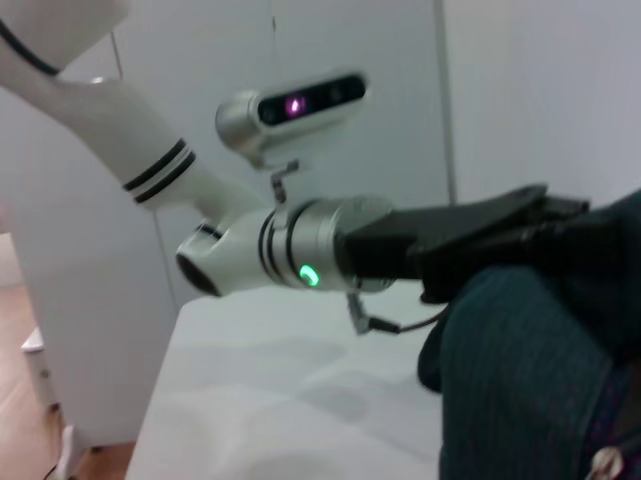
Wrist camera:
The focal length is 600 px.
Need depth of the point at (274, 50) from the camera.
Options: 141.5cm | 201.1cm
141.5cm
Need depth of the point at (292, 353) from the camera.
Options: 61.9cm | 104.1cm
61.9cm
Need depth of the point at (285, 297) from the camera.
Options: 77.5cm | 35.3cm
77.5cm
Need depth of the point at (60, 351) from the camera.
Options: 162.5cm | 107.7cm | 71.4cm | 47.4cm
162.5cm
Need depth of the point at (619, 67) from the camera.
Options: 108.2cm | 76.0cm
76.0cm
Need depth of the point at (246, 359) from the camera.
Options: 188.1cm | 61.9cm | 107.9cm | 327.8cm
61.9cm
